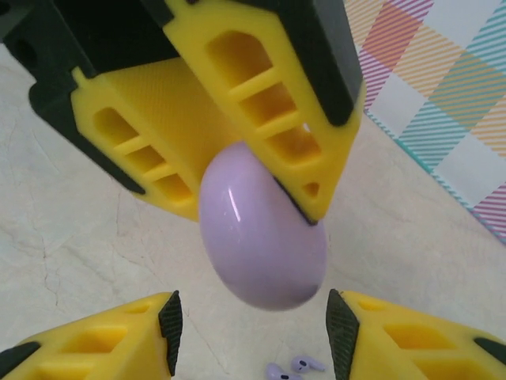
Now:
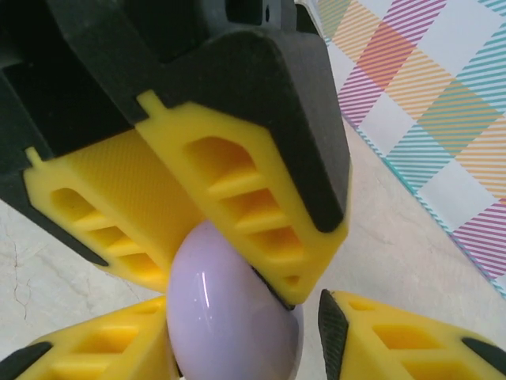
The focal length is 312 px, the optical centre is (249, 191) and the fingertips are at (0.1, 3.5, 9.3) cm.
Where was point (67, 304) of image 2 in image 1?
[94, 290]
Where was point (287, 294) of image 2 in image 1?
[308, 206]
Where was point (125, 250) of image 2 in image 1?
[159, 173]
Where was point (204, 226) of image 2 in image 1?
[231, 146]
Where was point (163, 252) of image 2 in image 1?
[193, 170]
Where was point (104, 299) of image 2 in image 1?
[129, 285]
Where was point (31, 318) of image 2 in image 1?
[62, 304]
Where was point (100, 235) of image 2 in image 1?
[137, 160]
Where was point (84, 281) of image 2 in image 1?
[109, 268]
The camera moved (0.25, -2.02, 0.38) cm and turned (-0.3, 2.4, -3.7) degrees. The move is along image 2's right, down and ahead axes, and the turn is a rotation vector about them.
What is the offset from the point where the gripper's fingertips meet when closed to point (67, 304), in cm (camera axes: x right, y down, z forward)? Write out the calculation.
In image 1: (94, 290)
Lens distortion: small
With the camera's turn undone = (94, 290) rotated by (0.3, -2.4, 3.7) degrees = (71, 280)
Parallax in y = 280 - 304 = -24 px
Pixels from centre = 280 - 191 = 89 px
Depth = (focal length · move down - pixels from centre · move ahead) / parallax = (312 · (-2.02) - 89 · 0.38) / (-24) = (-630.24 - 33.82) / (-24) = -664.06 / (-24) = 27.7 cm
Right of the camera ≈ -16.3 cm
Down from the camera ≈ 10.2 cm
From the fingertips = (right, down, depth) - fingertips = (-16.3, 10.2, 27.7) - (0.1, 3.5, 9.3) = (-16.4, 6.7, 18.4) cm
Between the fingers? no
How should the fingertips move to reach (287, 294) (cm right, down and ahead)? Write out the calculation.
In image 1: (308, 206)
Lens distortion: small
With the camera's turn undone = (308, 206) rotated by (0.3, -2.4, 3.7) degrees = (294, 208)
Parallax in y = 208 - 294 = -86 px
Pixels from centre = 208 - 191 = 17 px
Depth = (focal length · move down - pixels from centre · move ahead) / parallax = (312 · (-2.02) - 17 · 0.38) / (-86) = (-630.24 - 6.46) / (-86) = -636.7 / (-86) = 7.4 cm
Right of the camera = (x - centre x) · depth / focal length = (287 - 249) · 7.4 / 312 = 0.9 cm
Down from the camera = (y - centre y) · depth / focal length = (294 - 191) · 7.4 / 312 = 2.4 cm
From the fingertips = (right, down, depth) - fingertips = (0.9, 2.4, 7.4) - (0.1, 3.5, 9.3) = (0.8, -1.1, -1.9) cm
Between the fingers? maybe
